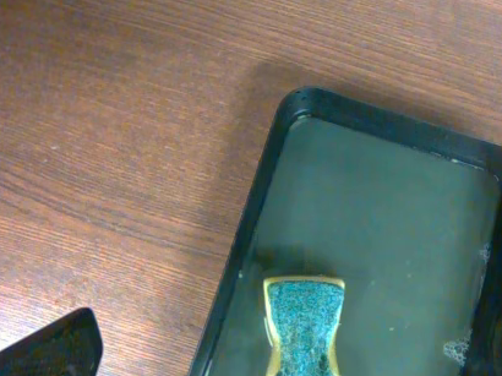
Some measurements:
Question: Give the horizontal offset in the image from the fingertips to the dark green tray at (397,211).
Answer: 7.5 cm to the right.

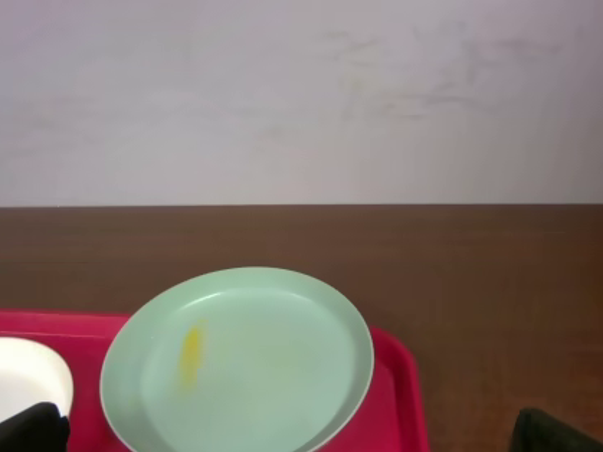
Question: Give the horizontal offset in the image from the fingertips to the back plate at (236,369).
Answer: 3.7 cm to the left.

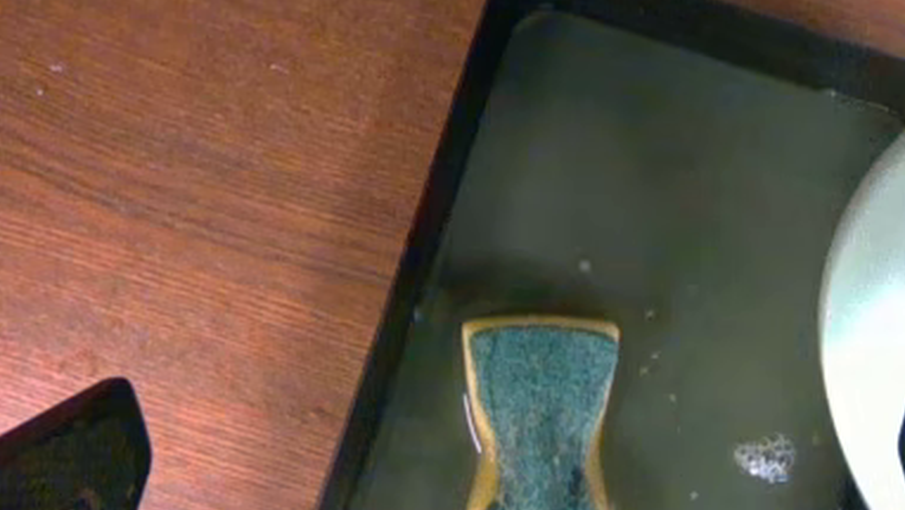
Question: Give the horizontal offset in the image from the fingertips to the sponge at (541,442).
Answer: 0.4 cm to the right.

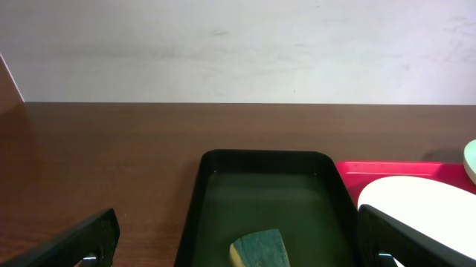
Question: Give the horizontal offset in the image from the fingertips to the sponge at (259,248).
Answer: 2.1 cm to the right.

